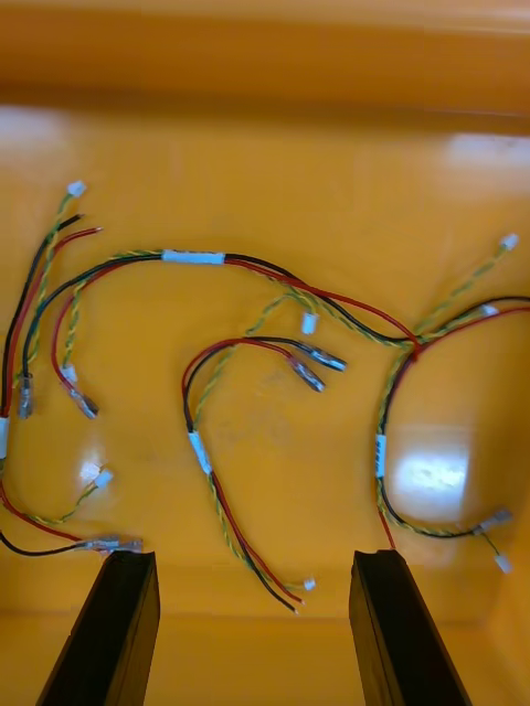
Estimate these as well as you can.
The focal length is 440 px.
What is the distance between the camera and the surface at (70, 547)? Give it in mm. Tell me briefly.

Estimated at 226 millimeters.

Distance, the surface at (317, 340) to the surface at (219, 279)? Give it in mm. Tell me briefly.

roughly 49 millimeters

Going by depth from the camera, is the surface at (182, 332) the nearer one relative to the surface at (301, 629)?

yes

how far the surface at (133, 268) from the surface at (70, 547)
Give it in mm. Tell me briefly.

I get 153 millimeters.

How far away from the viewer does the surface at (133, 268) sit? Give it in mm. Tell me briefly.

Its depth is about 175 millimeters.

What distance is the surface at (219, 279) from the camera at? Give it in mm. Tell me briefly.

Looks like 177 millimeters.

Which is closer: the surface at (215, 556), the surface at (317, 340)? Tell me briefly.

Should be the surface at (317, 340).

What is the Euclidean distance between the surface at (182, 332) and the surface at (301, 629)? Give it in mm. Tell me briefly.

190 millimeters

